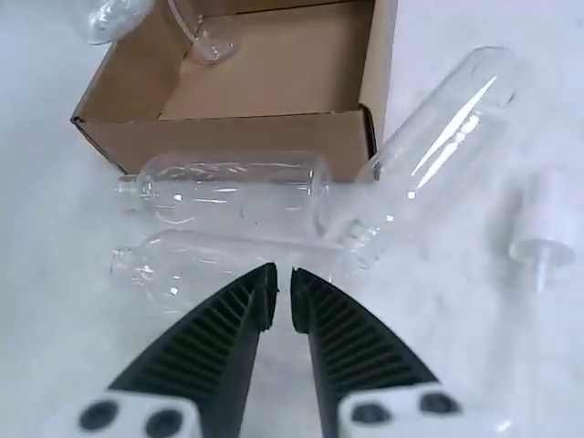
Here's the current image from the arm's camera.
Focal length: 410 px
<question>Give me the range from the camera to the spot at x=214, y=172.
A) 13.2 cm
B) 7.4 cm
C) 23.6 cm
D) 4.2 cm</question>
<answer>C) 23.6 cm</answer>
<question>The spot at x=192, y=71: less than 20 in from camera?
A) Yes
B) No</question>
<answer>A) Yes</answer>
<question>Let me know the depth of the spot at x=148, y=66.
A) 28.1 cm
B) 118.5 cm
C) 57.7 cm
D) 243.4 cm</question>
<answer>A) 28.1 cm</answer>
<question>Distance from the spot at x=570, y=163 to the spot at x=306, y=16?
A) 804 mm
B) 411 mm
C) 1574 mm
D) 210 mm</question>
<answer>D) 210 mm</answer>
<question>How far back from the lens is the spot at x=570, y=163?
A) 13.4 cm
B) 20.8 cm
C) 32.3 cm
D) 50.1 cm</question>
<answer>B) 20.8 cm</answer>
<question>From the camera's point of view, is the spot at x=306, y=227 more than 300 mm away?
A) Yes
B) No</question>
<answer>B) No</answer>
